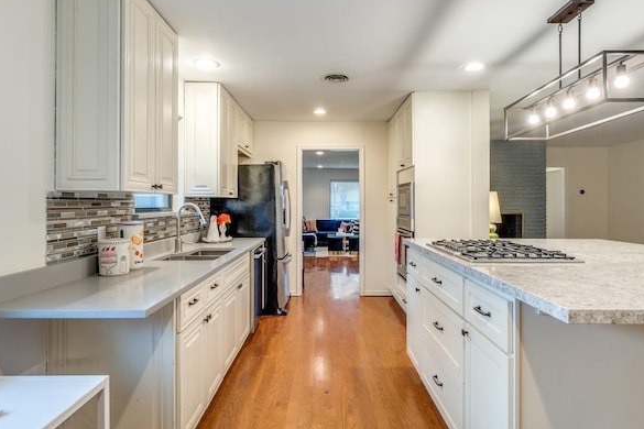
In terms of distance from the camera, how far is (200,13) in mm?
2046

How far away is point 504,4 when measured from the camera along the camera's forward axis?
74.9 inches

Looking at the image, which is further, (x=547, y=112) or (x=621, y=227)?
(x=621, y=227)

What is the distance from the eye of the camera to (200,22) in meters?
2.14

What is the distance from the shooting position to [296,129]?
4647 millimetres

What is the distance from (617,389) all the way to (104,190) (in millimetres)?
2222

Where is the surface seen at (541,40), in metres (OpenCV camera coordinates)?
(1.47, -1.17, 2.30)

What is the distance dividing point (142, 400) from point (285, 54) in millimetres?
2291

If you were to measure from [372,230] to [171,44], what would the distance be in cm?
321

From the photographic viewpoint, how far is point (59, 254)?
1680 mm

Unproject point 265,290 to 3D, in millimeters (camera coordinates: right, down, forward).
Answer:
(-608, 829, 3850)

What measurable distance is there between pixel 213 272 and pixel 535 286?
161 cm

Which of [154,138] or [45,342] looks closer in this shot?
[45,342]

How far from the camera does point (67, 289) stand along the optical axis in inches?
62.3

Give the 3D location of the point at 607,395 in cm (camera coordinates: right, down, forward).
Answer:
(96, 61, 117)

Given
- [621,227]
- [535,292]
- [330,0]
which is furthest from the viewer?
[621,227]

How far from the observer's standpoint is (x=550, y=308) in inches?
38.4

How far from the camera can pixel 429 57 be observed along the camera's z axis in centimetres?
260

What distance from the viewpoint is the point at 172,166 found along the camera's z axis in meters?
2.27

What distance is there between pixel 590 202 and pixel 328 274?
18.0 ft

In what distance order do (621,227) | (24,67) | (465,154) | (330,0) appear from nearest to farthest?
1. (24,67)
2. (330,0)
3. (465,154)
4. (621,227)

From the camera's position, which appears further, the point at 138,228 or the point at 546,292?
the point at 138,228

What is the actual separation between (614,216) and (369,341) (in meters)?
6.52
